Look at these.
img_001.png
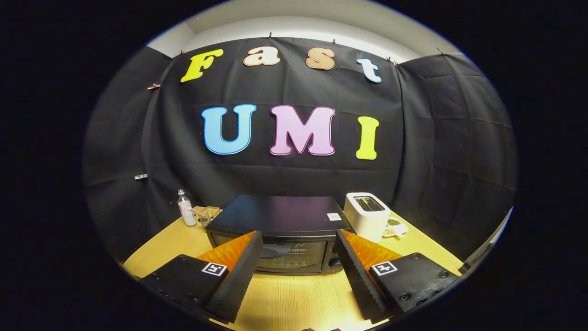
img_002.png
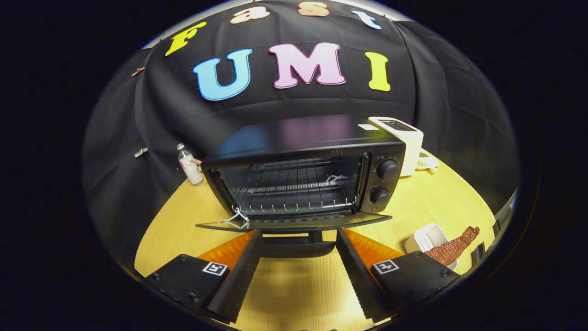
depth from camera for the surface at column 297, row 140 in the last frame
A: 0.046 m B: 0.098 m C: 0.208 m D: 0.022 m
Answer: C
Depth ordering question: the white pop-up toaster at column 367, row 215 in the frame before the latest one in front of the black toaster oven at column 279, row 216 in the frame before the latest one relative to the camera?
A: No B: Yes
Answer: A
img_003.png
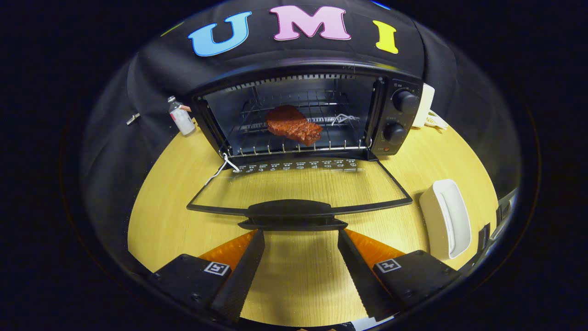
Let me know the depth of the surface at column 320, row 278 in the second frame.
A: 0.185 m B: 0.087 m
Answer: A
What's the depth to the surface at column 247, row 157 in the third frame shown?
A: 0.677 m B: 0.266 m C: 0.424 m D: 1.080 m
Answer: B
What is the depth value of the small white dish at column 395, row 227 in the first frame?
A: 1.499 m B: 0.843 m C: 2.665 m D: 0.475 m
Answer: D
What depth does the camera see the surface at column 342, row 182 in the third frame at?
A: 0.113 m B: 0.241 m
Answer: B
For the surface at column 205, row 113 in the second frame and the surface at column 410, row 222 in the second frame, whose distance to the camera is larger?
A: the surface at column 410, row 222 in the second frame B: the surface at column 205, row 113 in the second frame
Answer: B
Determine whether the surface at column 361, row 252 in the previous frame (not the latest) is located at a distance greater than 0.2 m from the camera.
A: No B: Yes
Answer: A
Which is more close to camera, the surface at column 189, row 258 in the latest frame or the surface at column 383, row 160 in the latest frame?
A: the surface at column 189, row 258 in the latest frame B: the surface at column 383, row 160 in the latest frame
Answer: A
